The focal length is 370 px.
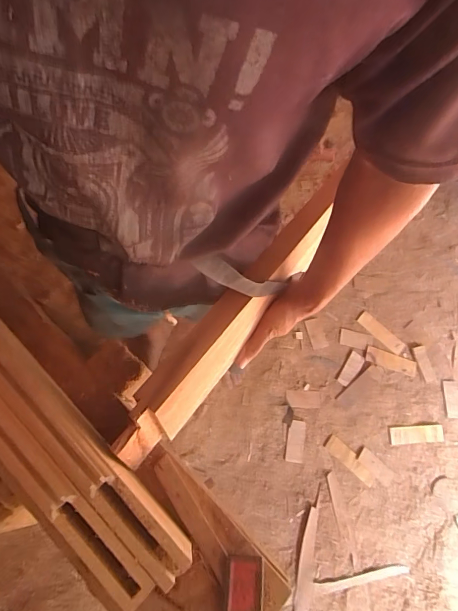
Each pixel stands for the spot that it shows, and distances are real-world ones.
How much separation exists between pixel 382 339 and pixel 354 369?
0.159 m

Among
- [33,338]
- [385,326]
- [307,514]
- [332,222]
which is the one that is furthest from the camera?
[385,326]

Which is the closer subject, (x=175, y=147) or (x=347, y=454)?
(x=175, y=147)

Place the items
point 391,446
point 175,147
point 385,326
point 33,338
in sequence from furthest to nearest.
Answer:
point 385,326, point 391,446, point 33,338, point 175,147

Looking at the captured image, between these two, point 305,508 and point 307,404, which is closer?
point 305,508

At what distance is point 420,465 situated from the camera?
46.48 inches

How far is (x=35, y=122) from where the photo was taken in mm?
210

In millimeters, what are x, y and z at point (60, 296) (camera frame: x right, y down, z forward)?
(-585, -30, 1293)

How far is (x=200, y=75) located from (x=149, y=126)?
0.047 meters

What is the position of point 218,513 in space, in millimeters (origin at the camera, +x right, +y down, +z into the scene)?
(-13, 259, 466)

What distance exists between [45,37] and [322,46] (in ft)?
0.423

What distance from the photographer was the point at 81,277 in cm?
55.4

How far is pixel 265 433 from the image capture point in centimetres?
116.1

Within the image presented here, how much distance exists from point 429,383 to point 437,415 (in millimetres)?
106

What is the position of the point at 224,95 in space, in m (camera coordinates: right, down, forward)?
(-0.002, -0.106, 0.189)

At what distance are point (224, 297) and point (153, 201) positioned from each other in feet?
0.670

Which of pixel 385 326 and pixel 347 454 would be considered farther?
pixel 385 326

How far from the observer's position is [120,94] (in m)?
0.197

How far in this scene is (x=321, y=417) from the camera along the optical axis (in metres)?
1.211

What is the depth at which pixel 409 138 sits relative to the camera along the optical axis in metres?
0.261

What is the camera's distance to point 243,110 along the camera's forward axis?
201mm

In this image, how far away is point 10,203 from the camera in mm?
1311

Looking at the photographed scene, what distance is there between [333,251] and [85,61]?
1.104 feet
